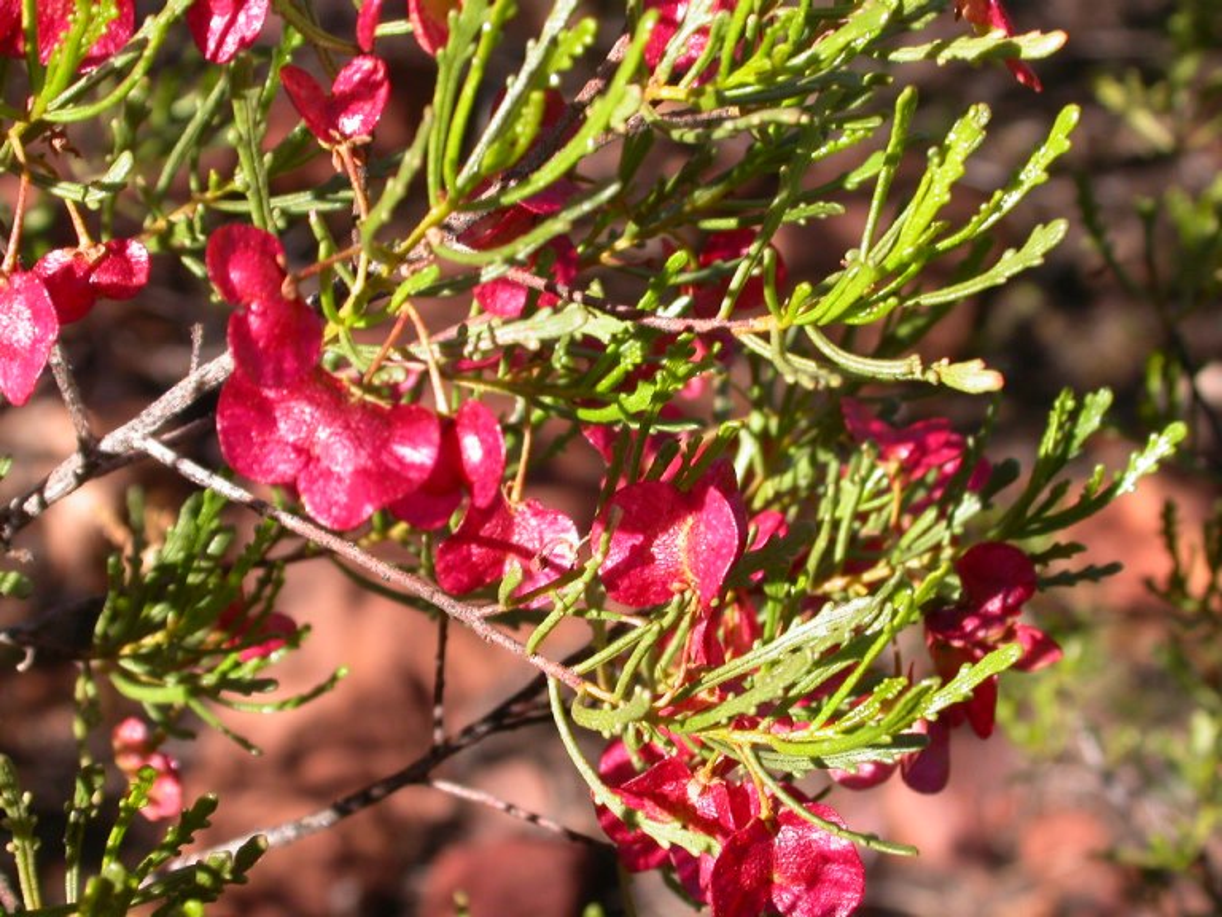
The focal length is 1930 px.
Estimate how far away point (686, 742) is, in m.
0.35
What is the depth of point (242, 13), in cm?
34.8
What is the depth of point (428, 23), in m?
0.33
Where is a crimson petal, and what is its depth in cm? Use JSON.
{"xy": [276, 341], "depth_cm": 31.4}
